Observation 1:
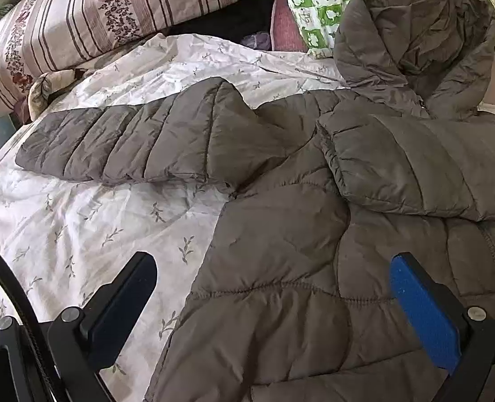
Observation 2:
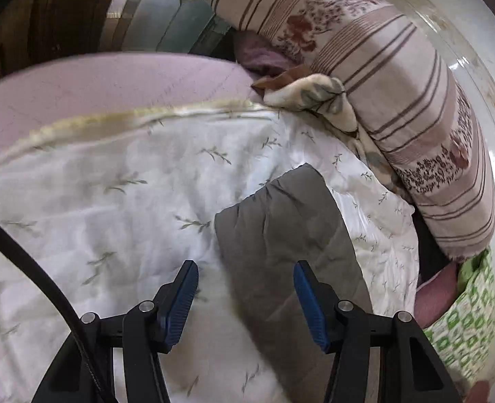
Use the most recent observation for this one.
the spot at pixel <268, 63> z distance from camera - 22 cm.
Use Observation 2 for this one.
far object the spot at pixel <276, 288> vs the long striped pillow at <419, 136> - The long striped pillow at <419, 136>.
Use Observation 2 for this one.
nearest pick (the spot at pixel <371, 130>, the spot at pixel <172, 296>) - The spot at pixel <172, 296>.
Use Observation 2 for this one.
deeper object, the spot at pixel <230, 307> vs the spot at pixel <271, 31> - The spot at pixel <271, 31>.
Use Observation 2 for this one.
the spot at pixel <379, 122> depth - 24 cm.
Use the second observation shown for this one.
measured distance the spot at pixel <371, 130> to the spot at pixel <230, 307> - 29 cm.
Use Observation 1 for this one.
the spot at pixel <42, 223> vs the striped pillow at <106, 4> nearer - The spot at pixel <42, 223>.
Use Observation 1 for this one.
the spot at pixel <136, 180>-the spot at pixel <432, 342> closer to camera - The spot at pixel <432, 342>.
